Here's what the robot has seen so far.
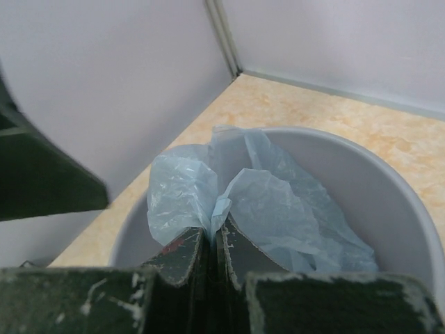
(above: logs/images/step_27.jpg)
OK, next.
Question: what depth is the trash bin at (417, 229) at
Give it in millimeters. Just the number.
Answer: 197

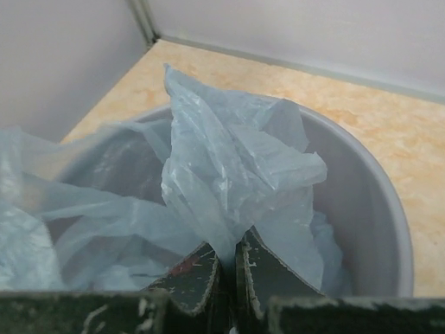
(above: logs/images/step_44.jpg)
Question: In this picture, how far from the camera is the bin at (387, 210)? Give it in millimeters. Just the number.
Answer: 213

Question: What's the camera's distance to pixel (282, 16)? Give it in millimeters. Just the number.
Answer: 657

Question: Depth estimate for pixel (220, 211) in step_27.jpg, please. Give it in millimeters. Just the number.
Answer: 124

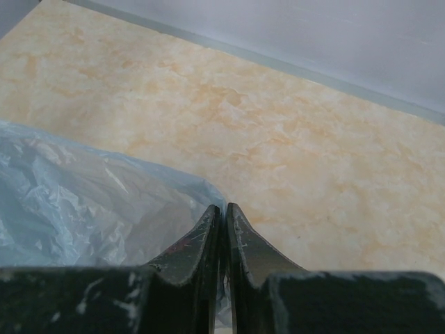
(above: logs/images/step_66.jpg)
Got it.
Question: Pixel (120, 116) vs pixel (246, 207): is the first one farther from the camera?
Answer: Yes

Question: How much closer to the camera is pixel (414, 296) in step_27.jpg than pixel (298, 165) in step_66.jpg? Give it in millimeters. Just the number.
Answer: 388

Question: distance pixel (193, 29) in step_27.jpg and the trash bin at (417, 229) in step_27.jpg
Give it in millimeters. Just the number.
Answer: 703

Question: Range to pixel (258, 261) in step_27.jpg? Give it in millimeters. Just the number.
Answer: 80

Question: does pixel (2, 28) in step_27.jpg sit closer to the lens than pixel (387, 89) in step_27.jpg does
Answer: Yes

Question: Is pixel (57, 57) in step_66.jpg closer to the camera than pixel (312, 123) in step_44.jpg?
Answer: No

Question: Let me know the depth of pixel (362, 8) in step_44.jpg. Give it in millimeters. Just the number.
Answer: 569

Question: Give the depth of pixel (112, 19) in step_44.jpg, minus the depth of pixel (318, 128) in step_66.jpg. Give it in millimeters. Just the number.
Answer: 343

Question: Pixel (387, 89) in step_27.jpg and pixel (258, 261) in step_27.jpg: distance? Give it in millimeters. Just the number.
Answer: 652

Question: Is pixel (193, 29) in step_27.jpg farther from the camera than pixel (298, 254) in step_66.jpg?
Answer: Yes

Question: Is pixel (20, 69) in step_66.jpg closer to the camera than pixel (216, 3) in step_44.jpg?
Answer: Yes

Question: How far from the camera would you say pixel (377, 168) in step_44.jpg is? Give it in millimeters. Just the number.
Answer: 227

